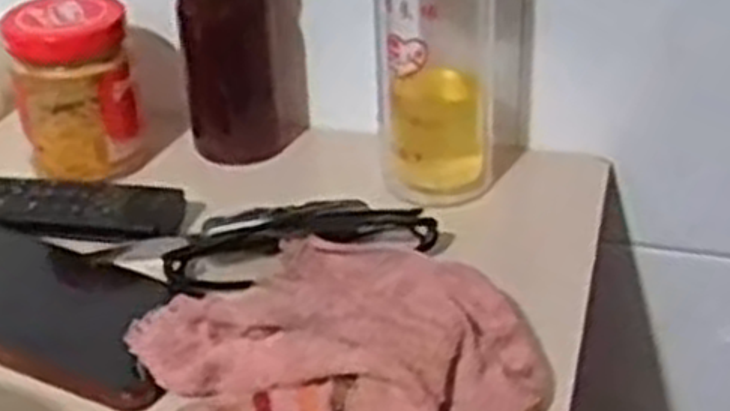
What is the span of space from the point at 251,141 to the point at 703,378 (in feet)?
1.145

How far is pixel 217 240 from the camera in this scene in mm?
590

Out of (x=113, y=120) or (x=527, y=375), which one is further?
(x=113, y=120)

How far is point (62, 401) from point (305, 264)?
136 millimetres

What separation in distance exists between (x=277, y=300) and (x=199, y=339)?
0.039m

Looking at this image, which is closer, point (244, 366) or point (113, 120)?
point (244, 366)

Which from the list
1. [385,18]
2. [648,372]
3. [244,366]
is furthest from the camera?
[648,372]

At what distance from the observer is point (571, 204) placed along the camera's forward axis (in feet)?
2.061

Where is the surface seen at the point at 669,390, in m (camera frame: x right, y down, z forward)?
(0.211, 0.129, 0.786)

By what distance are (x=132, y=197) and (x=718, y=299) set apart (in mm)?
376

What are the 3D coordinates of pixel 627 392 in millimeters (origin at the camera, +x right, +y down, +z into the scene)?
(183, 131, 793)

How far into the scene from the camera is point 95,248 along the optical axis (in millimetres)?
606

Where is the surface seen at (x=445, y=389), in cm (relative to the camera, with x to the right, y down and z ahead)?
(3.3, 7.5, 46.5)

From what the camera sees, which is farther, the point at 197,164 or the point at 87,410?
the point at 197,164

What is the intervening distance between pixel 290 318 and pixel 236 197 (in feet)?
0.653

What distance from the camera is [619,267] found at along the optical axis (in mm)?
723

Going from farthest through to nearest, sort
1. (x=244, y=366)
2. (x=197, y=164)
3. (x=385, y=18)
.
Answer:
1. (x=197, y=164)
2. (x=385, y=18)
3. (x=244, y=366)

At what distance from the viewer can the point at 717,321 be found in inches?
29.29

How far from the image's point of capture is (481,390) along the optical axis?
0.476 metres

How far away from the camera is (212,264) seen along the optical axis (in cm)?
58.7

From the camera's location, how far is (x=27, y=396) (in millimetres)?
507

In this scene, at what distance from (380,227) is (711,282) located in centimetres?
25.0

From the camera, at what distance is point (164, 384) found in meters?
0.505
